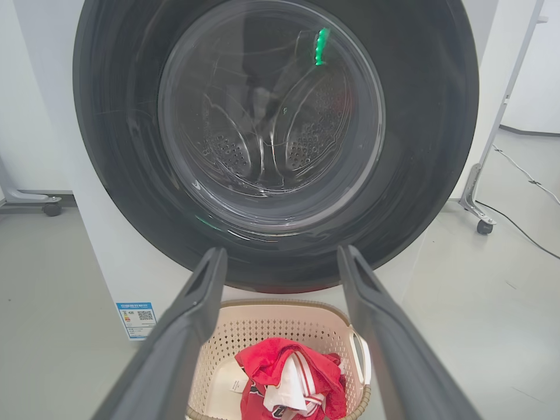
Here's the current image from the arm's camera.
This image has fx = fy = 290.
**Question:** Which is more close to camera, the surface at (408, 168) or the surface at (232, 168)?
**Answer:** surface at (408, 168)

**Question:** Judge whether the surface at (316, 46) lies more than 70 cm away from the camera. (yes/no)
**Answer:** No

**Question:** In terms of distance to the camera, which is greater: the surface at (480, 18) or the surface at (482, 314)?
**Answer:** surface at (482, 314)

